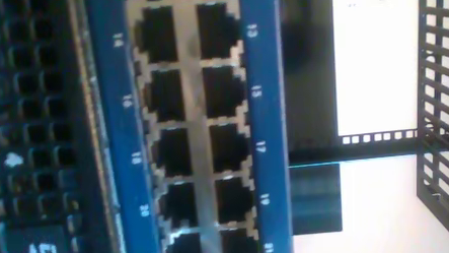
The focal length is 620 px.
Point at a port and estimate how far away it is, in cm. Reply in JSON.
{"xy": [229, 144], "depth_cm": 15.8}
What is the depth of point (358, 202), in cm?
306.1
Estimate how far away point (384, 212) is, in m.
3.08
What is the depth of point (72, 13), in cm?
13.5
